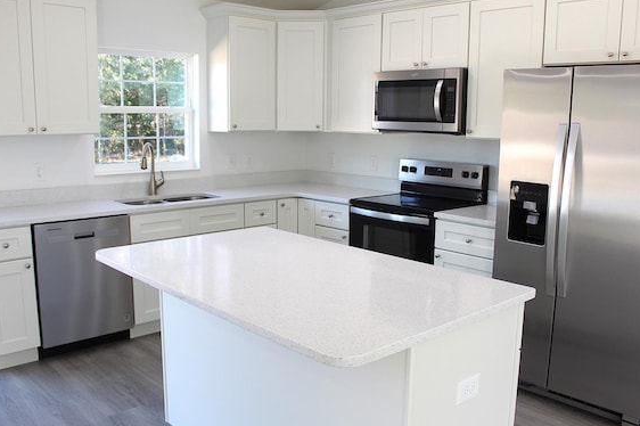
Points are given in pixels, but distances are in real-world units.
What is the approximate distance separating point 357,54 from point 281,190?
3.95ft

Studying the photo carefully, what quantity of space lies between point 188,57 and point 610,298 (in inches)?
136

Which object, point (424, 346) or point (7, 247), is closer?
point (424, 346)

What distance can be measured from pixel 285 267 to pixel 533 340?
160 centimetres

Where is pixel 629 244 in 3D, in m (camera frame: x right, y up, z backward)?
(1.45, -0.15, -2.79)

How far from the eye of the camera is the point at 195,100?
476cm

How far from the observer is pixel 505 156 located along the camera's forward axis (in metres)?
3.20

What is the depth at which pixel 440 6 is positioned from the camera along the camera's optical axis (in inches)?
155

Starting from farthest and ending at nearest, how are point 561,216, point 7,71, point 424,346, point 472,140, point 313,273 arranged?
point 472,140
point 7,71
point 561,216
point 313,273
point 424,346

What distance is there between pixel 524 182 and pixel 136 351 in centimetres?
257

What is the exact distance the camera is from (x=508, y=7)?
360 centimetres

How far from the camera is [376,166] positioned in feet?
16.1

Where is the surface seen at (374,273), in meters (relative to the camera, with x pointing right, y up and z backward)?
(0.21, -0.23, -2.28)

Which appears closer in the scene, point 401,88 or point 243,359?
point 243,359

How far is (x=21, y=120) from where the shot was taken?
3.64m

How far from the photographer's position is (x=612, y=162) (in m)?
2.79

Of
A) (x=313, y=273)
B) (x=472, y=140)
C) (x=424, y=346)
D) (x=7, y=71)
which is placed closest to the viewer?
(x=424, y=346)

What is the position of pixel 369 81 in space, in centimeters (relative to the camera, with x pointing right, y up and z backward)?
(36, 97, -444)

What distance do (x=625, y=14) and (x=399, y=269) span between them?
6.38 ft

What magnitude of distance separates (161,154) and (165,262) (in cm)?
249

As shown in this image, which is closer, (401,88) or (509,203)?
(509,203)

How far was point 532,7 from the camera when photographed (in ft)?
11.4

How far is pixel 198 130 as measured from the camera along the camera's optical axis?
478 centimetres
